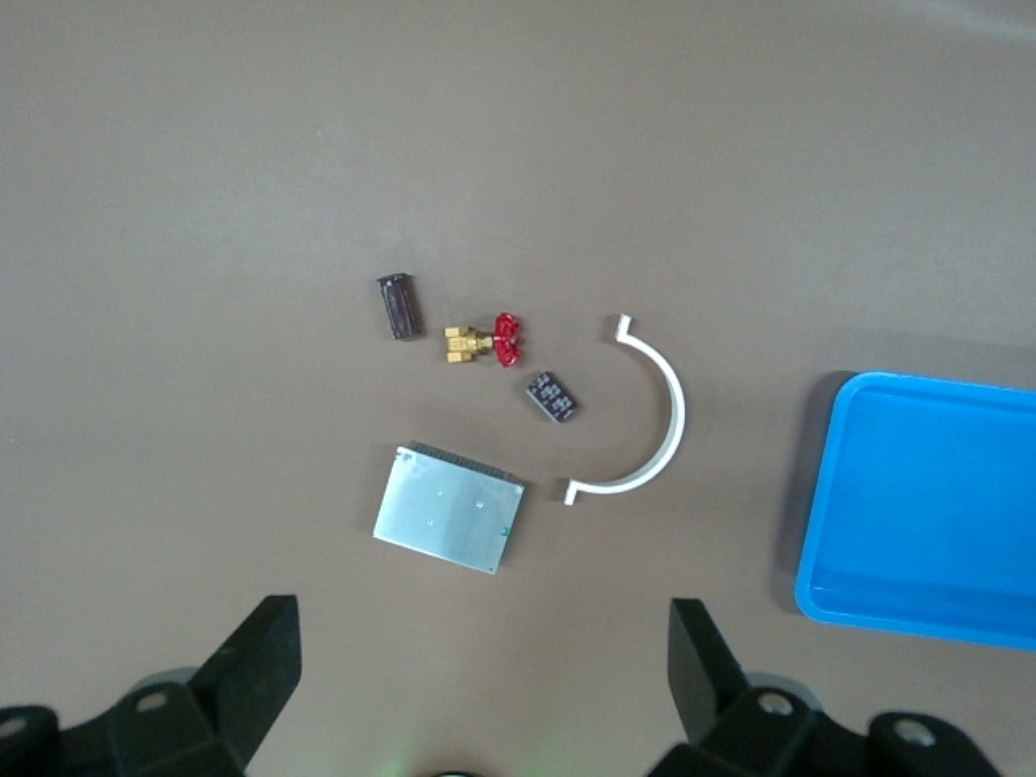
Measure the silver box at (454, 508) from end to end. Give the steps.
Real span ≈ 12.8 cm
Opposite edges: (387, 487), (510, 526)
Span in the image = sqrt((510 - 387)^2 + (526 - 487)^2) = 129 px
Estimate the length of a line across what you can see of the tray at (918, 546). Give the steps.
Real span ≈ 26.3 cm
Opposite edges: (913, 634), (946, 380)
Span in the image = sqrt((946 - 913)^2 + (634 - 380)^2) = 256 px
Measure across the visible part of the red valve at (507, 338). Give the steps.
Real span ≈ 5.1 cm
Opposite edges: (507, 313), (507, 366)
Span in the image = 366 - 313 = 53 px
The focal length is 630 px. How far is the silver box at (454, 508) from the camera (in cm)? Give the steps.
Depth = focal length * real span / span in the image = 630 * 12.8 / 129 = 62.5 cm
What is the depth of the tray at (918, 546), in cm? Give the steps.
Depth = focal length * real span / span in the image = 630 * 26.3 / 256 = 64.7 cm
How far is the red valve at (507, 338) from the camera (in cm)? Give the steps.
Depth = focal length * real span / span in the image = 630 * 5.1 / 53 = 60.6 cm
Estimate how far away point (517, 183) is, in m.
0.61
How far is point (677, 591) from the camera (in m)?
0.67
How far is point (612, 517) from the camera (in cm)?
66.1
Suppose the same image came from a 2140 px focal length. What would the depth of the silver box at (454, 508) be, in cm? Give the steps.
Depth = focal length * real span / span in the image = 2140 * 12.8 / 129 = 212.3 cm
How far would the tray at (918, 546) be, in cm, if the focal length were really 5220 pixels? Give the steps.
Depth = focal length * real span / span in the image = 5220 * 26.3 / 256 = 536.3 cm
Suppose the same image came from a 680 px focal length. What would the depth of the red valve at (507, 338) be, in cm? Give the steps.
Depth = focal length * real span / span in the image = 680 * 5.1 / 53 = 65.4 cm
